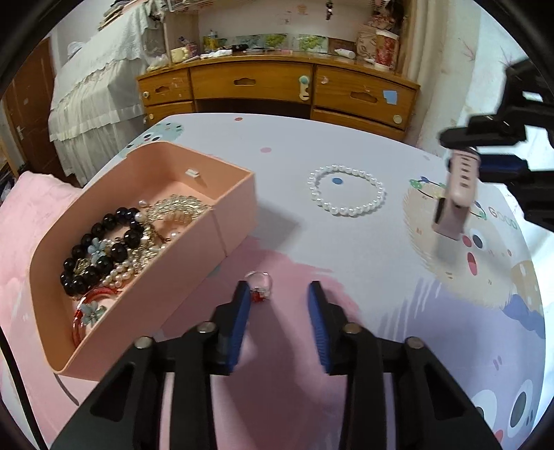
Would you say the spot at pixel (305, 349) or the spot at pixel (398, 193) is farther from the camera?
The spot at pixel (398, 193)

the depth at the spot at pixel (172, 192)?
0.185 m

What distance separates the spot at pixel (398, 90) from the camera?
0.470 m

How much greater is the camera distance to the spot at pixel (219, 91) than to the spot at pixel (420, 124)?
0.185 m

What is the depth value of the spot at pixel (285, 173)?
0.203 m

Distance from the spot at pixel (420, 124) to the spot at pixel (219, 91)?
0.716 m

